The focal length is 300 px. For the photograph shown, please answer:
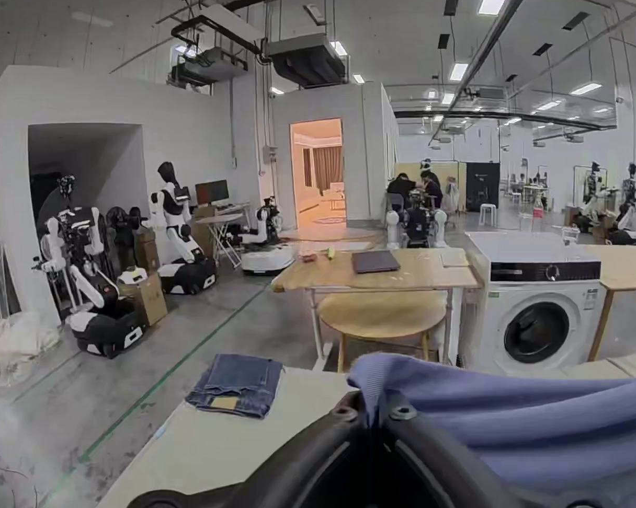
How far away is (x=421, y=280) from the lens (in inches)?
50.09

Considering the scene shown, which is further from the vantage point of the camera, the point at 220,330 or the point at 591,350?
the point at 220,330

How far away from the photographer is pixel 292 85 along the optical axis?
5.973m

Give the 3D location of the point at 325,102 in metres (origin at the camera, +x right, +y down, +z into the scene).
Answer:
(0.070, -3.125, 5.674)

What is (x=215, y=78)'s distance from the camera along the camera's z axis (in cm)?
504.7

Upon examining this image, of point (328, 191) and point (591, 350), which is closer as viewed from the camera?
point (591, 350)

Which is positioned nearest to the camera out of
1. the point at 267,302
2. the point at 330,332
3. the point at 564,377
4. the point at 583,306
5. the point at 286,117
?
the point at 564,377

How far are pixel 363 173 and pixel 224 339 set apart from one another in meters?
4.574

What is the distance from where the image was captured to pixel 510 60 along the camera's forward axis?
20.156 ft

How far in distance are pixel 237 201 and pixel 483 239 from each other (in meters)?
5.213

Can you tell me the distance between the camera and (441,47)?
21.935 feet

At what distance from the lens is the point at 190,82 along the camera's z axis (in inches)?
196.34

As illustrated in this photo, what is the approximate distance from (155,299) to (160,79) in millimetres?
4405

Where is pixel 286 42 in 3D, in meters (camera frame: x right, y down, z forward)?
(-0.663, -3.525, 4.191)

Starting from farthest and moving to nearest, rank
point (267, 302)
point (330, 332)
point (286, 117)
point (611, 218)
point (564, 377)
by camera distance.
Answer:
point (286, 117) → point (611, 218) → point (267, 302) → point (330, 332) → point (564, 377)

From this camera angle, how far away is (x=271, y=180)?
6.123 metres

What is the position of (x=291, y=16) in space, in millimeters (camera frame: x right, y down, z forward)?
(-836, -5333, 5365)

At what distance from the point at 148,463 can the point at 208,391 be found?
0.996ft

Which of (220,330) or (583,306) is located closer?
(583,306)

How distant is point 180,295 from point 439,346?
293.1 cm

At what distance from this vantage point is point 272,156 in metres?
6.106

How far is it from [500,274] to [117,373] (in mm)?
2576

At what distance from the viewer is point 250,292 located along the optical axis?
10.741ft
